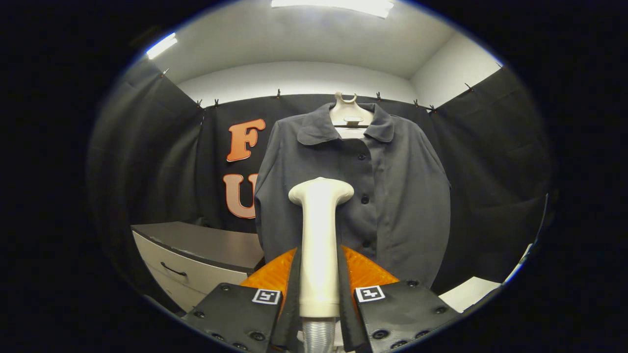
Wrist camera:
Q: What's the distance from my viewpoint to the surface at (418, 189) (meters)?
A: 0.308 m
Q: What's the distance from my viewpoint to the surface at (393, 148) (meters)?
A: 0.339 m
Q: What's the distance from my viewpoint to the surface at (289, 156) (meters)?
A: 0.330 m
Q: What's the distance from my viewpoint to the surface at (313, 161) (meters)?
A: 0.325 m
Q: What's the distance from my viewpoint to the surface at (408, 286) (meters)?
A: 0.061 m
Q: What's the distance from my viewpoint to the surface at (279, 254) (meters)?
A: 0.260 m
